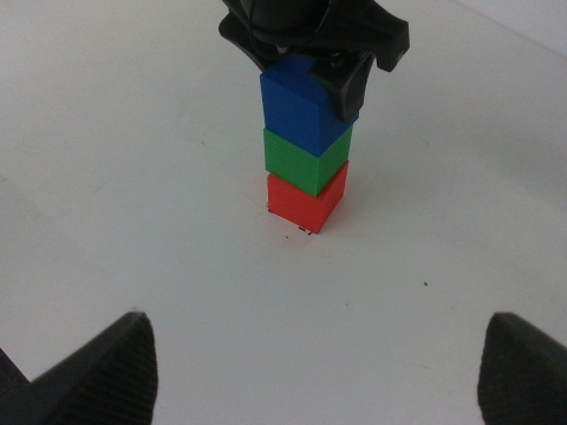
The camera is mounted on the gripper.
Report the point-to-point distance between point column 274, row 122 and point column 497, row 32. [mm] 371 millimetres
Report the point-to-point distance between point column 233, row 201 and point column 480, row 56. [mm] 323 millimetres
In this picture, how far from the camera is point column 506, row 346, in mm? 106 millimetres
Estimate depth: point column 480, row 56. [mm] 585 millimetres
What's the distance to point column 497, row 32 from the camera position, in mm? 607 millimetres
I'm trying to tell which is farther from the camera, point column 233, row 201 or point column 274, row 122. point column 233, row 201
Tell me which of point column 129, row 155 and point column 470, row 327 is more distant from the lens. point column 129, row 155
